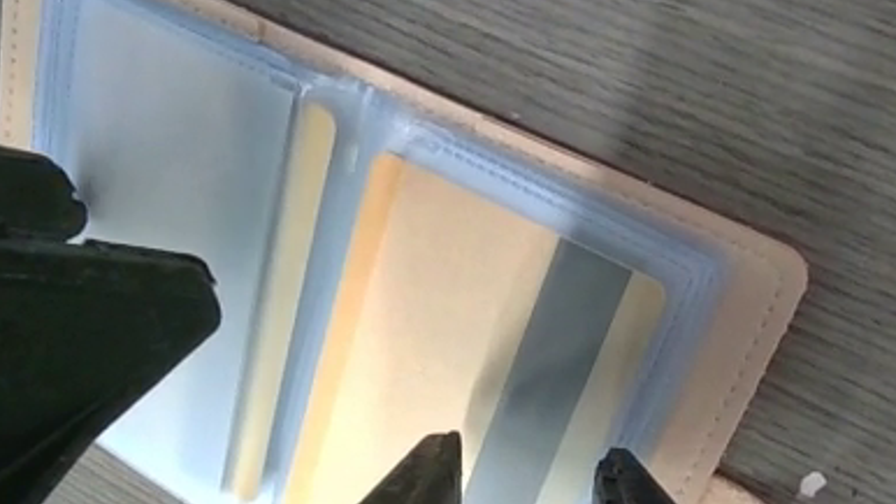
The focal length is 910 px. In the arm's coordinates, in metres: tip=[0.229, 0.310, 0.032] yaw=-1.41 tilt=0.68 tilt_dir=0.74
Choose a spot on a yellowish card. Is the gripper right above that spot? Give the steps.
Yellowish card: pixel (456, 321)
Where the gripper would land: (552, 436)
Error right in the image ≈ -0.018 m
Error up in the image ≈ 0.019 m
Image right, in the arm's axes = (cos(yaw), sin(yaw)) = (cos(-1.41), sin(-1.41)) = (0.160, -0.987)
Image up, in the arm's axes = (-sin(yaw), cos(yaw)) = (0.987, 0.160)
Move = error right × image right + error up × image up = -0.018 × (0.160, -0.987) + 0.019 × (0.987, 0.160) = (0.016, 0.021) m
Target = tip + move = (0.229, 0.310) + (0.016, 0.021) = (0.245, 0.331) m
Distance to move = √(0.016² + 0.021²) = 0.026 m
Lined up (within 0.02 m)? 0.026 ≥ 0.02, so no
